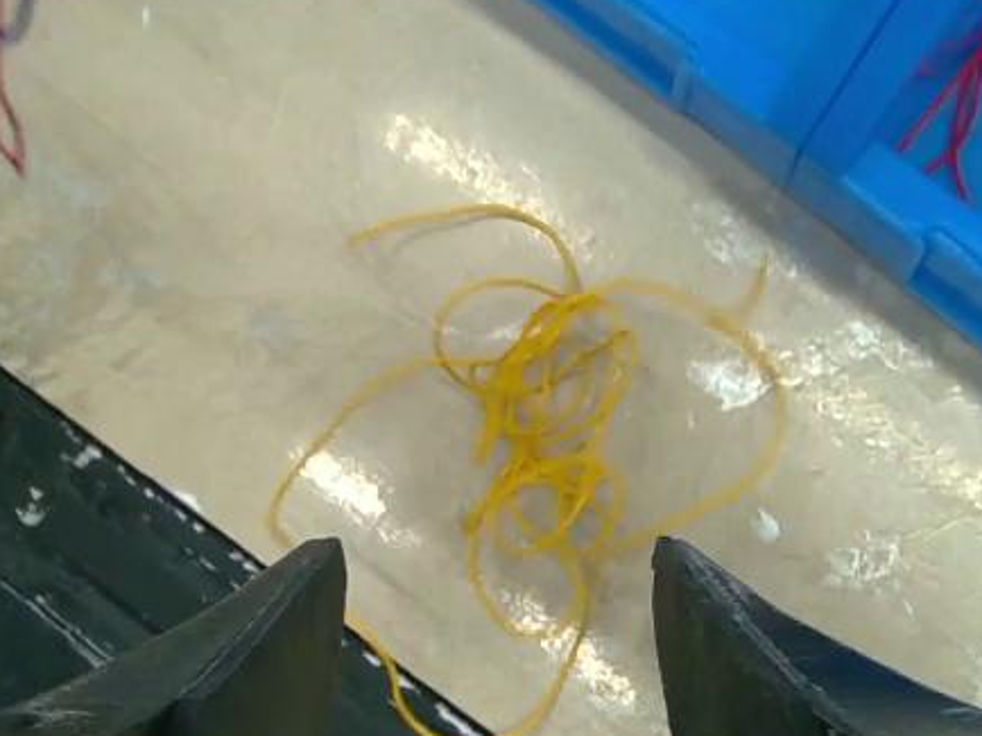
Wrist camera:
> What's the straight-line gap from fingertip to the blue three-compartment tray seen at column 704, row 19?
6.8 in.
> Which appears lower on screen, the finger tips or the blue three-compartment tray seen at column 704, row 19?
The finger tips.
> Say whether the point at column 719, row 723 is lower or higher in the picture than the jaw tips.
Lower.
